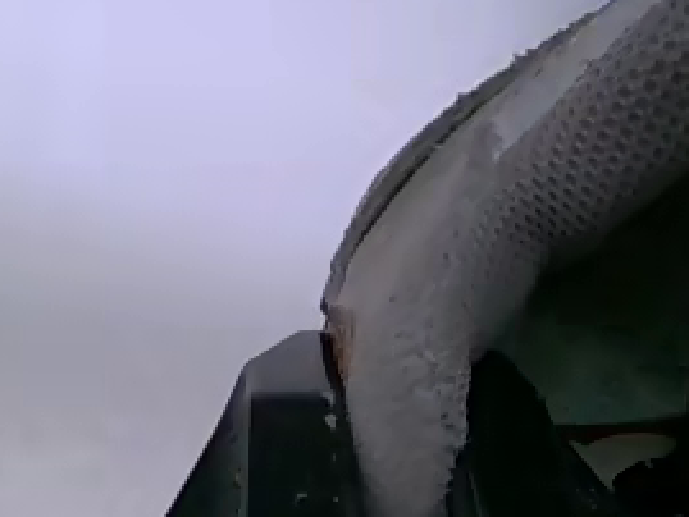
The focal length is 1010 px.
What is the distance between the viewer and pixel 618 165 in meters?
0.073

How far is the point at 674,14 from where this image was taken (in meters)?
0.071

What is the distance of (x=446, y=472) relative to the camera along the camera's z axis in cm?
6.9

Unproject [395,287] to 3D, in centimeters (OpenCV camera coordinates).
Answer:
(0.3, 0.2, 7.5)

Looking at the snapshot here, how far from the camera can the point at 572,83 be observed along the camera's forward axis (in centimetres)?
7.4

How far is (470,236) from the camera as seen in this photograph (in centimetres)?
7.3

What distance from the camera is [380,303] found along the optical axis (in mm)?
75

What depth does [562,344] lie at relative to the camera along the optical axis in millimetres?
106

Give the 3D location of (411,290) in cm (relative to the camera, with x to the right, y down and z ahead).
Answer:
(0.5, 0.2, 7.3)

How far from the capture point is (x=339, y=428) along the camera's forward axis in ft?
0.235

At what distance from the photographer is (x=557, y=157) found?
0.073 meters
